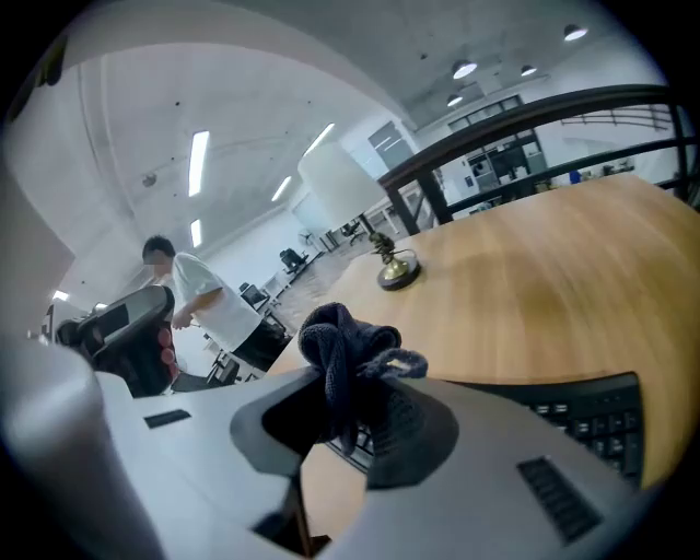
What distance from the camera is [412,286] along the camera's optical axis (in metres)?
0.387

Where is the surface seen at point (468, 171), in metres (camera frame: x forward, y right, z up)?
(4.586, 4.379, 4.135)

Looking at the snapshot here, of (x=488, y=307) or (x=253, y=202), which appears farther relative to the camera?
(x=253, y=202)

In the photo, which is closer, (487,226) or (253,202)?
(487,226)

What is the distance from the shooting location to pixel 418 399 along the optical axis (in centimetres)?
6.3

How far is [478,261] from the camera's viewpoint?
300 millimetres

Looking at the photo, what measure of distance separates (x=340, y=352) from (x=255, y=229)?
6176mm

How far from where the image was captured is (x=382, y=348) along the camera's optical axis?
0.320 ft

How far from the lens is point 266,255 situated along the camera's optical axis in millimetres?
5171

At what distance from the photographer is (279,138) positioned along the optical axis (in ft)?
10.306

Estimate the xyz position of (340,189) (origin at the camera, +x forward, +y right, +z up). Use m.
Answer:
(0.305, -0.018, 0.189)

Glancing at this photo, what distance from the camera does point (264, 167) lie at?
12.603 feet

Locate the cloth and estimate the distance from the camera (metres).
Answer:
(338,346), 0.086 metres

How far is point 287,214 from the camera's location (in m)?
5.760

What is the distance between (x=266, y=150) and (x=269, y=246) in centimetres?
299.8

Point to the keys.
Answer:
[597, 412]

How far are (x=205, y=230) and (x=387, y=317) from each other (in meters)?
5.949

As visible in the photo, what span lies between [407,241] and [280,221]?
6.068 metres

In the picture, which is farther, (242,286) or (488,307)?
(242,286)
